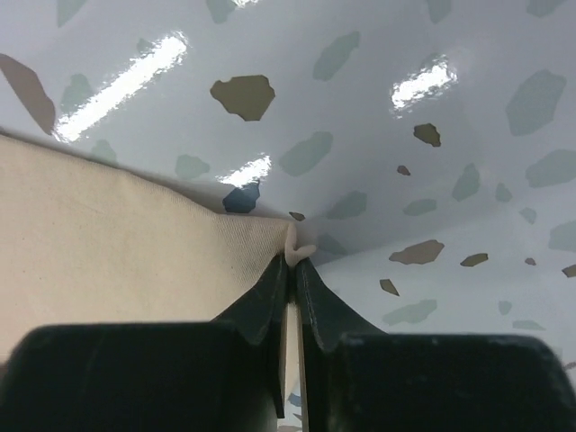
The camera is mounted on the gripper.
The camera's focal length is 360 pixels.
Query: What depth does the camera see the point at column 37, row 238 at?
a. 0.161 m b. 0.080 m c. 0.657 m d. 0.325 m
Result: a. 0.161 m
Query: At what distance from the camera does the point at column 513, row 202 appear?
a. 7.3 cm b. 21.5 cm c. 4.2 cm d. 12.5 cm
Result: d. 12.5 cm
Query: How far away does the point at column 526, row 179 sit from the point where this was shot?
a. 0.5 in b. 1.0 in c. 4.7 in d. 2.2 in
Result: c. 4.7 in
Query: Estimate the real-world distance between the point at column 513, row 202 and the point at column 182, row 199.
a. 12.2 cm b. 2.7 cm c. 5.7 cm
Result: a. 12.2 cm
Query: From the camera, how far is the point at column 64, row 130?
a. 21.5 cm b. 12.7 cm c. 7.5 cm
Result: b. 12.7 cm
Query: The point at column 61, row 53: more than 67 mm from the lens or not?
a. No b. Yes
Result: b. Yes
